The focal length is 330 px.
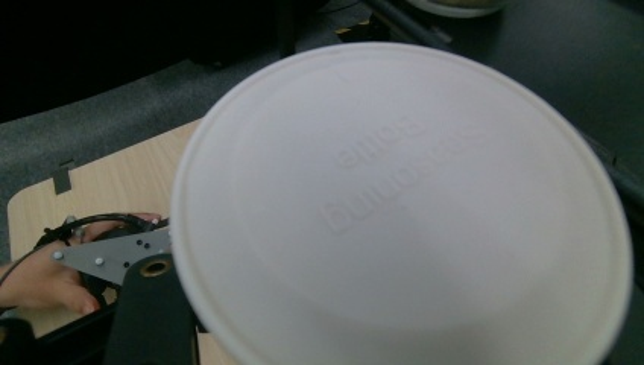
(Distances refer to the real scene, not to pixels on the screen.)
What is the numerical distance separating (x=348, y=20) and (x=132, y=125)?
1.289m

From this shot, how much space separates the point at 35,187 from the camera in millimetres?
452

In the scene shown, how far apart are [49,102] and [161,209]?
3.654 ft

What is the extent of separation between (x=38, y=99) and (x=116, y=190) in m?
1.044

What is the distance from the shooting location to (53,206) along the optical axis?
437mm

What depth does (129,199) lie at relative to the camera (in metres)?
0.446

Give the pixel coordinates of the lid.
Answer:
(403, 206)

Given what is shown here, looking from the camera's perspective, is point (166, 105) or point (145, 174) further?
point (166, 105)

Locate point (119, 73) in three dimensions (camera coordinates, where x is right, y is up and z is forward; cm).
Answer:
(-78.0, 41.7, 126.4)

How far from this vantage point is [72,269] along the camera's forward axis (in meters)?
0.312

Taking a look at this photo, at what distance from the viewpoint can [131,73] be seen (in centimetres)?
129.3

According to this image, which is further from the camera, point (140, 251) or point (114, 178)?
point (114, 178)

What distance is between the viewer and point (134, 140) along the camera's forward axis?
1364 millimetres

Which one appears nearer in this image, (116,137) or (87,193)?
(87,193)

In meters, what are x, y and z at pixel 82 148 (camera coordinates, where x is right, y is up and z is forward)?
(-0.973, 0.138, 1.336)

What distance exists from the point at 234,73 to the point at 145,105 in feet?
1.405

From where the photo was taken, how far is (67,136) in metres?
1.371

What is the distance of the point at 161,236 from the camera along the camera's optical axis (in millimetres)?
291
